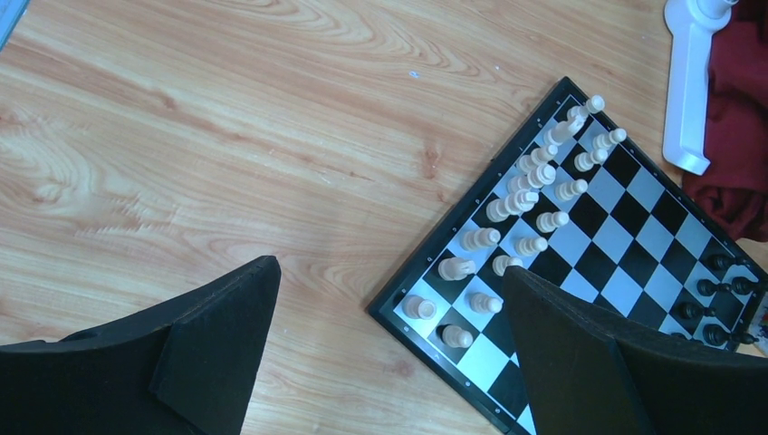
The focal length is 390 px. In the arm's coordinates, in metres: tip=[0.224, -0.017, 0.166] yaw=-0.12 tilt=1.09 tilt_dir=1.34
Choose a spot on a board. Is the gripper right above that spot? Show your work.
Board: pixel (625, 257)
Spot straight below the gripper: (346, 286)
Gap right in the picture ≈ 0.241 m
Gap up in the picture ≈ 0.030 m
Picture right, in the arm's axes = (cos(yaw), sin(yaw)) = (cos(-0.12), sin(-0.12)) = (0.993, -0.120)
Picture up, in the arm's axes = (-sin(yaw), cos(yaw)) = (0.120, 0.993)
Move = gap right × picture right + gap up × picture up = 0.241 × (0.993, -0.120) + 0.030 × (0.120, 0.993) = (0.243, 0.001) m
New position = tip + move = (0.224, -0.017) + (0.243, 0.001) = (0.467, -0.016) m
Length of the move = √(0.243² + 0.001²) = 0.243 m
Lined up (within 0.02 m)? 0.243 ≥ 0.02, so no
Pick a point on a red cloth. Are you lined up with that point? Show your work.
Red cloth: pixel (729, 190)
Spot straight below the gripper: (346, 286)
Gap right in the picture ≈ 0.342 m
Gap up in the picture ≈ 0.093 m
Picture right, in the arm's axes = (cos(yaw), sin(yaw)) = (cos(-0.12), sin(-0.12)) = (0.993, -0.120)
Picture up, in the arm's axes = (-sin(yaw), cos(yaw)) = (0.120, 0.993)
Move = gap right × picture right + gap up × picture up = 0.342 × (0.993, -0.120) + 0.093 × (0.120, 0.993) = (0.351, 0.051) m
New position = tip + move = (0.224, -0.017) + (0.351, 0.051) = (0.575, 0.034) m
Length of the move = √(0.351² + 0.051²) = 0.355 m
Lined up (within 0.02 m)? 0.355 ≥ 0.02, so no
